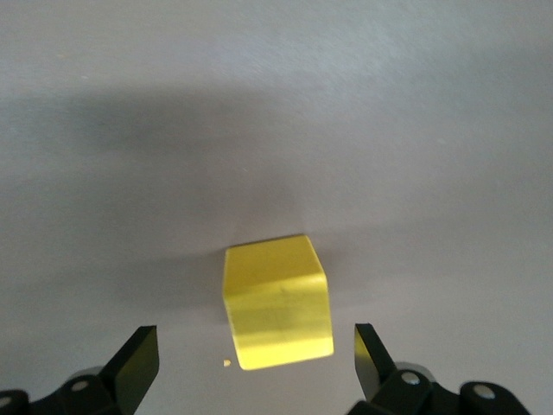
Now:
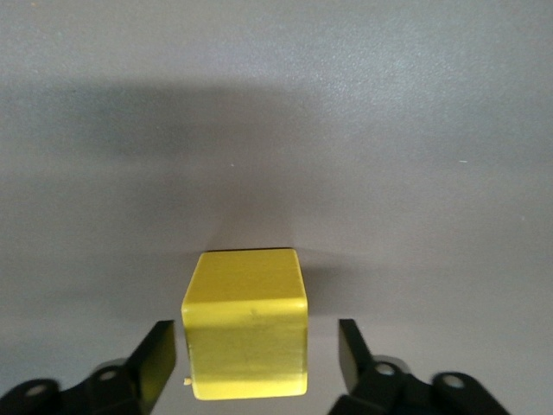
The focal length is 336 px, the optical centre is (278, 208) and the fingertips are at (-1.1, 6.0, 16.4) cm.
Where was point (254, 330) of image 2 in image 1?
[285, 305]
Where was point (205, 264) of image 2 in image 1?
[232, 257]
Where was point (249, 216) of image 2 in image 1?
[264, 211]
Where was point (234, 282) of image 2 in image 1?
[261, 268]
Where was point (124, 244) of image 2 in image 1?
[156, 248]
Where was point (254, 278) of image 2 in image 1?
[277, 263]
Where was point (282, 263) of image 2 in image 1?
[298, 247]
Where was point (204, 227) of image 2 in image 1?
[225, 227]
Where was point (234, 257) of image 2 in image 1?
[256, 248]
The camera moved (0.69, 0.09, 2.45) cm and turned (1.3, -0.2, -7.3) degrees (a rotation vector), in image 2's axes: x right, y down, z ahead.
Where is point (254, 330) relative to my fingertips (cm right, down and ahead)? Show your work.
Match in image 1: (285, 305)
Lens distortion: small
Without the rotation = (285, 305) rotated by (-1.3, 0.2, 7.3) degrees = (273, 313)
Disparity in x = 273 - 254 = 19 px
Pixels from centre = 273 - 278 = -5 px
Depth = (focal length × move right - pixels from centre × move ahead) / disparity = (336 × 0.69 - (-5) × 2.45) / 19 = (231.84 - (-12.25)) / 19 = 244.09 / 19 = 12.8 cm
Right of the camera = (x - centre x) × depth / focal length = (254 - 278) × 12.8 / 336 = -0.9 cm
Down from the camera = (y - centre y) × depth / focal length = (330 - 208) × 12.8 / 336 = 4.6 cm
Offset = (right, down, depth) - fingertips = (-0.9, 4.6, 12.8) - (-1.1, 6.0, 16.4) = (0.2, -1.4, -3.6) cm
Would the fingertips close on that exact spot? maybe
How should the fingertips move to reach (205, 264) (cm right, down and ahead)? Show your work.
Match in image 1: (232, 257)
Lens distortion: small
Without the rotation = (232, 257) rotated by (-1.3, 0.2, 7.3) degrees = (227, 259)
Disparity in x = 227 - 205 = 22 px
Pixels from centre = 227 - 278 = -51 px
Depth = (focal length × move right - pixels from centre × move ahead) / disparity = (336 × 0.69 - (-51) × 2.45) / 22 = (231.84 - (-124.95)) / 22 = 356.79 / 22 = 16.2 cm
Right of the camera = (x - centre x) × depth / focal length = (205 - 278) × 16.2 / 336 = -3.5 cm
Down from the camera = (y - centre y) × depth / focal length = (264 - 208) × 16.2 / 336 = 2.7 cm
Offset = (right, down, depth) - fingertips = (-3.5, 2.7, 16.2) - (-1.1, 6.0, 16.4) = (-2.4, -3.3, -0.2) cm
Would the fingertips close on that exact spot? no
